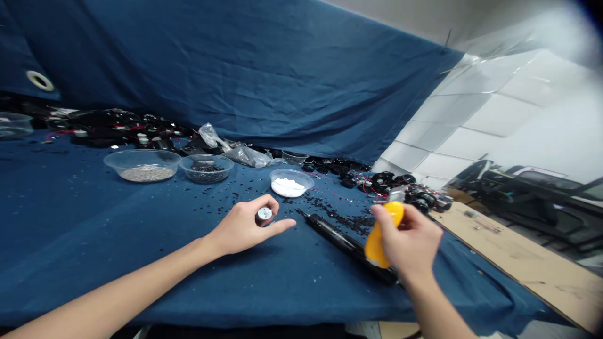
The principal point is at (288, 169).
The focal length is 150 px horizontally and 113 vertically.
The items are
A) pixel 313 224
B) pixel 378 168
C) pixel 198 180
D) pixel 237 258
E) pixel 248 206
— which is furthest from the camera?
pixel 378 168

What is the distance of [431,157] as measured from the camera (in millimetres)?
592

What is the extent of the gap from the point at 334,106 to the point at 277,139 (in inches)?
11.18

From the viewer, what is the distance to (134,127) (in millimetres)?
564

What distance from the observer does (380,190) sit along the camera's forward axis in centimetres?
60.1

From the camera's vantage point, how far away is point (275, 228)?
0.688 feet

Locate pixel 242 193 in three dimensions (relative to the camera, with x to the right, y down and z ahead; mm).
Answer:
(-129, 88, 424)

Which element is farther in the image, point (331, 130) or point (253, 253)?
point (331, 130)

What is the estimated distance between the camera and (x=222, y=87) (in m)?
0.517

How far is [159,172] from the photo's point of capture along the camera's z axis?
16.02 inches

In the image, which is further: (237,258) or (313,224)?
(313,224)

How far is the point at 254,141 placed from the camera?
0.692m

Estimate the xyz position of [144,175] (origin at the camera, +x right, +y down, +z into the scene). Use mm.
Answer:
(-360, 17, 378)

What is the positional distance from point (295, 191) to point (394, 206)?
263 mm

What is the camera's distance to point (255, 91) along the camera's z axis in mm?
532

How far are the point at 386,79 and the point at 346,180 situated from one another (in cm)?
51.3

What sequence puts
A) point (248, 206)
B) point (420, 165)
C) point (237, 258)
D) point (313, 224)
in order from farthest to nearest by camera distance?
point (420, 165) → point (313, 224) → point (237, 258) → point (248, 206)

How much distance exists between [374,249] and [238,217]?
0.219m

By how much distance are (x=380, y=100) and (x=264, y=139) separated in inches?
20.15

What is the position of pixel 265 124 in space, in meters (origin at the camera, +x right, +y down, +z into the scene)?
(-0.091, -0.244, 0.608)

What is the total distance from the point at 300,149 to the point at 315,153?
78 millimetres

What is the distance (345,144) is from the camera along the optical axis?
0.713 metres

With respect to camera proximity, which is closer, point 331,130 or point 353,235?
point 353,235
